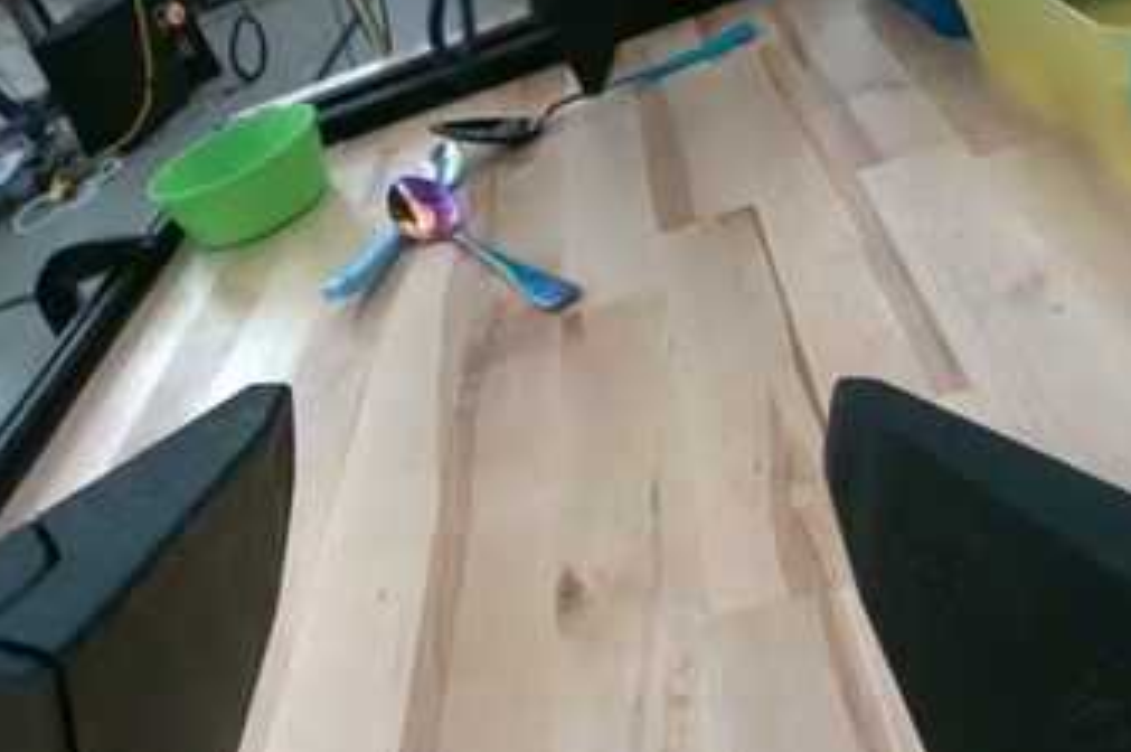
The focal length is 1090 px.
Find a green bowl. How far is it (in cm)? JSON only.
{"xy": [239, 186], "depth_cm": 68.0}
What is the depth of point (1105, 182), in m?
0.390
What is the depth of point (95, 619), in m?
0.063
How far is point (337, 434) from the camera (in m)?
0.453
